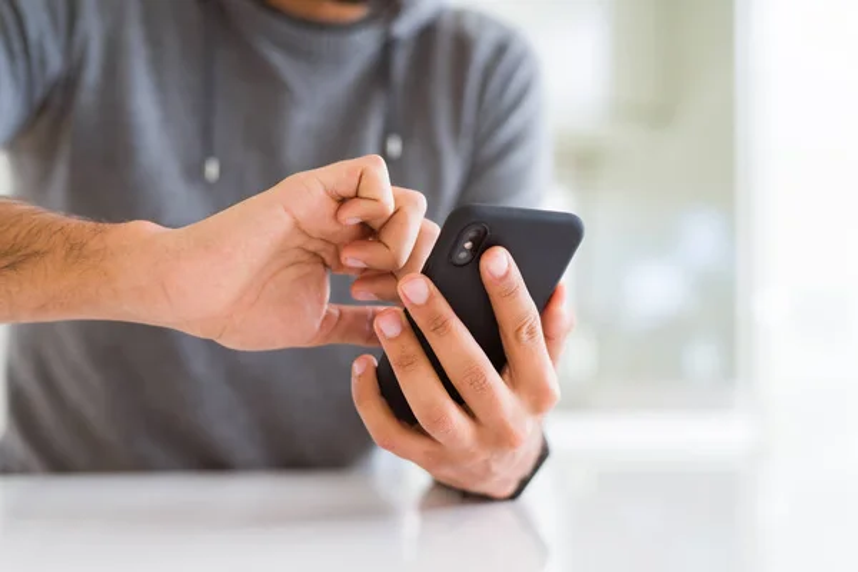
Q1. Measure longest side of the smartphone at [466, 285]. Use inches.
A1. About 5.5 in.

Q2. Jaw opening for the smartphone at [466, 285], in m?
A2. About 0.071 m.

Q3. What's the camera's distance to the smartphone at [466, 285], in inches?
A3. About 29.3 in.

